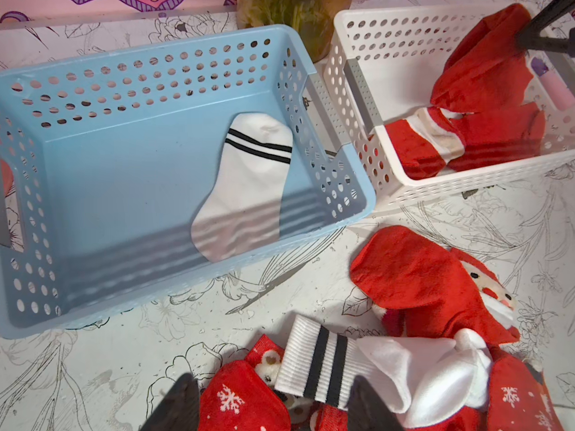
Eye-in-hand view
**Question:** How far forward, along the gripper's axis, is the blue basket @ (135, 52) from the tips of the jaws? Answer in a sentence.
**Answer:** The forward offset of the blue basket from the gripper's fingertips along the gripper's axis is 10.2 in.

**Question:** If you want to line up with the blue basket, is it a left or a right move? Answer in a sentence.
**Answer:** With the gripper as reference, the blue basket sits to the left.

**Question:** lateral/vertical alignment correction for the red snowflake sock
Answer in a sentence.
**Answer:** For the TCP to aim directly at the red snowflake sock, the required in-plane correction is 1.1 in left and 6.4 in down.

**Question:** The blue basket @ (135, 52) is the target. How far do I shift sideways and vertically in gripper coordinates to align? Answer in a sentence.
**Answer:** Aligning the claw with the blue basket @ (135, 52) in the gripper frame takes 5.1 in left and 3.5 in up.

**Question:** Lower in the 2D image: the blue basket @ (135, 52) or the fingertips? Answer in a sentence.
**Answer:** In the 2D image, the fingertips appear lower than the blue basket @ (135, 52).

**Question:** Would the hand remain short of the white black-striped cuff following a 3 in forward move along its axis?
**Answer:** Yes.

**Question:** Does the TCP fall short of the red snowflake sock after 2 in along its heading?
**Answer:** Yes.

